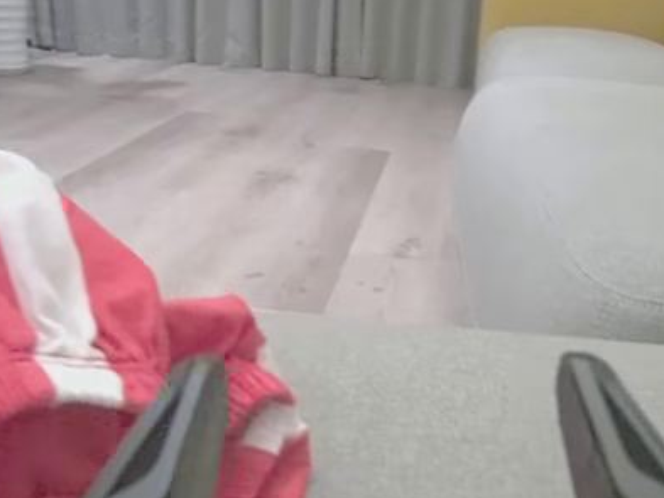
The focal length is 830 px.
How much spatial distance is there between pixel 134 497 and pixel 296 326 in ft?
1.186

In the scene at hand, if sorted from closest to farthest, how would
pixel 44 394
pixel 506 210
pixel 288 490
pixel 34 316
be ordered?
pixel 44 394, pixel 34 316, pixel 288 490, pixel 506 210

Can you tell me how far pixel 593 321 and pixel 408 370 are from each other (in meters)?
0.294

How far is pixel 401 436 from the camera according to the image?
333 millimetres

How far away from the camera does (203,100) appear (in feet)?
9.906

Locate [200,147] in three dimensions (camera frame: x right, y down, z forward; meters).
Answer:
(-0.361, -0.277, 2.348)

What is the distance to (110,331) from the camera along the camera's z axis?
229mm

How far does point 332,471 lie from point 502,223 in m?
0.682

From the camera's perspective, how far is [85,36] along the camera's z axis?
12.659 feet

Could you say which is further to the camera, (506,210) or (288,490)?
(506,210)

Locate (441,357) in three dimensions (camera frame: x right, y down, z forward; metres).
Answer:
(0.056, 0.055, 0.416)

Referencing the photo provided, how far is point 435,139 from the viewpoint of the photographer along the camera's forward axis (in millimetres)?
2680

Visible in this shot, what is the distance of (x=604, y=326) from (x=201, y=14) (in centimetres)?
340.8

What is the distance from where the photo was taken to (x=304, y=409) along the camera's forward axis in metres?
0.355

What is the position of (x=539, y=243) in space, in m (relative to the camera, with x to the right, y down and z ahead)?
(0.198, -0.004, 0.778)

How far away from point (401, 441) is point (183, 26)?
3686 mm

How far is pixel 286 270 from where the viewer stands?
1526 mm

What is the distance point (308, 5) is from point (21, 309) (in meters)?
3.640

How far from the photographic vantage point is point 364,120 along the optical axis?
112.96 inches

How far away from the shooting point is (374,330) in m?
0.447

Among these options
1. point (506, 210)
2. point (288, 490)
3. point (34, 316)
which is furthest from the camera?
point (506, 210)

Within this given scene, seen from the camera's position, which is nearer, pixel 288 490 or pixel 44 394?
pixel 44 394

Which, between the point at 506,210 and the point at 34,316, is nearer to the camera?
the point at 34,316
